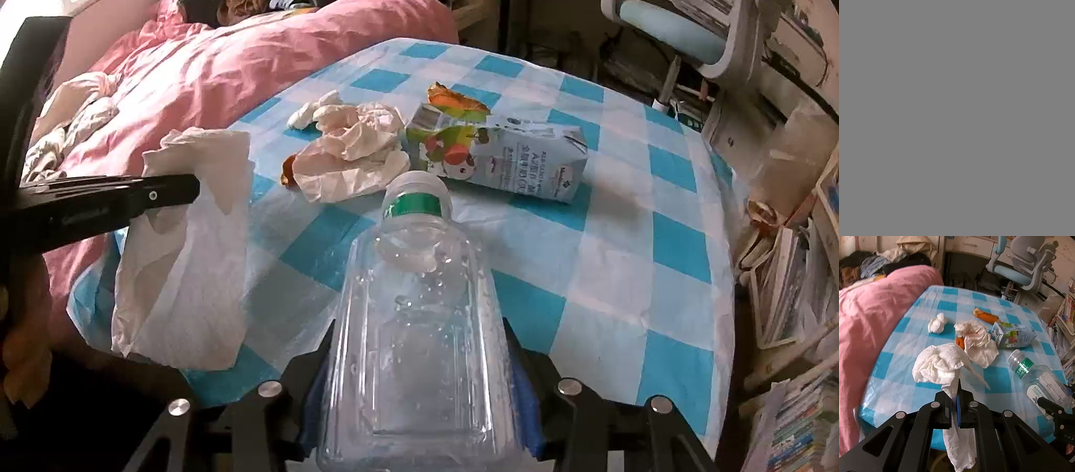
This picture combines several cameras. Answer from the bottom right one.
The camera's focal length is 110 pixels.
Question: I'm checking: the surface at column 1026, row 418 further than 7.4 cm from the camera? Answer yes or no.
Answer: Yes

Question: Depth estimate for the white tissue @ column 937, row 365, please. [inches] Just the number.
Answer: 4

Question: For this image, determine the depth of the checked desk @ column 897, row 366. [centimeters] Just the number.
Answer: 17

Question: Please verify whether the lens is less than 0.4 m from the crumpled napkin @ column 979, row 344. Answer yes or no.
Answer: Yes

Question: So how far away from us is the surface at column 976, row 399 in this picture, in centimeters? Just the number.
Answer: 16

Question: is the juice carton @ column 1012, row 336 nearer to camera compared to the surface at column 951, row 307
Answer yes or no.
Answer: Yes

